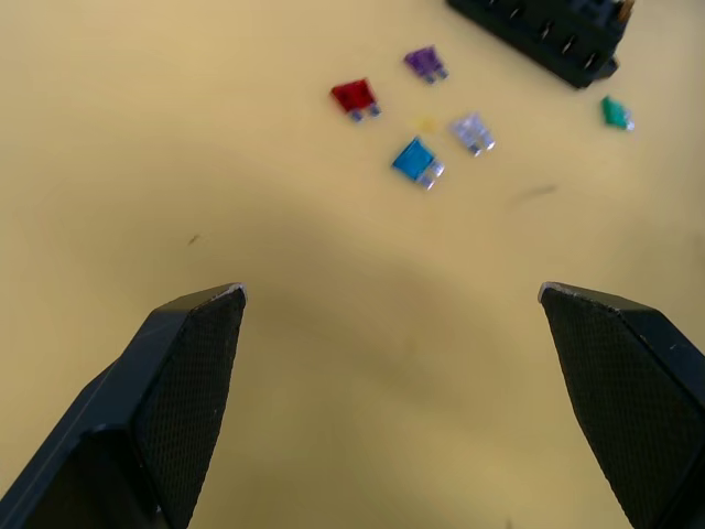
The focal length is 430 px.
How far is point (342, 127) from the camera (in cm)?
18.1
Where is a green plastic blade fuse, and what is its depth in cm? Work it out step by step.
Position in the image: (618, 116)
Opposite edges: (602, 107), (634, 125)
Size in pixels = √((634 − 602)² + (125 − 107)²) = 37 px
Actual size ≈ 2.0 cm
Distance = focal length × actual size / size in pixels = 430 × 2.0 / 37 = 23.2 cm
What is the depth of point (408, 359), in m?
0.132
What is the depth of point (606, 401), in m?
0.077
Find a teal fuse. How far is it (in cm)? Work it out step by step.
Position in the image: (416, 162)
Opposite edges: (403, 150), (438, 177)
Size in pixels = √((438 − 403)² + (177 − 150)²) = 44 px
Actual size ≈ 1.9 cm
Distance = focal length × actual size / size in pixels = 430 × 1.9 / 44 = 18.6 cm
